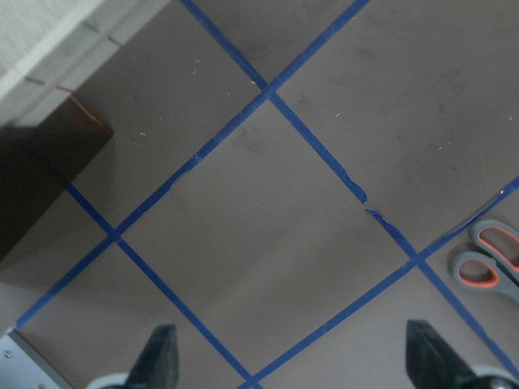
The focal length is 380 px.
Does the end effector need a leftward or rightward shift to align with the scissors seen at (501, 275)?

Right.

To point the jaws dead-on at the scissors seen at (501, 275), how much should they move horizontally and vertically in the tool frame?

9.3 inches to the right, 1.9 inches down.

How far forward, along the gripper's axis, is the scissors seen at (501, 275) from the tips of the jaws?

About 9.0 inches.

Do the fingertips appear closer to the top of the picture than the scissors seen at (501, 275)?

No.

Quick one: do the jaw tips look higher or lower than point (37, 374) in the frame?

Higher.

